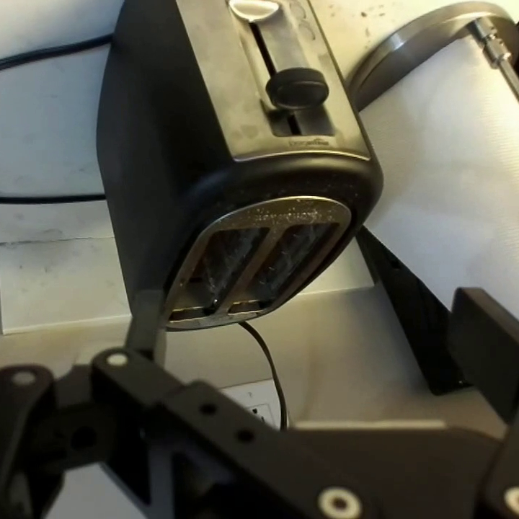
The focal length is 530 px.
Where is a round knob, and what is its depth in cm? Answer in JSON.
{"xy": [297, 85], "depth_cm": 28.7}
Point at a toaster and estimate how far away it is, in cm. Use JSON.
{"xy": [242, 175], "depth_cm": 28.3}
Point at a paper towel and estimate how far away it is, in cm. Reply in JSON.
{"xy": [470, 220], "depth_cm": 43.3}
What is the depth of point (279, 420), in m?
0.61
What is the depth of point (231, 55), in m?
0.31
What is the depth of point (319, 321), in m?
0.68
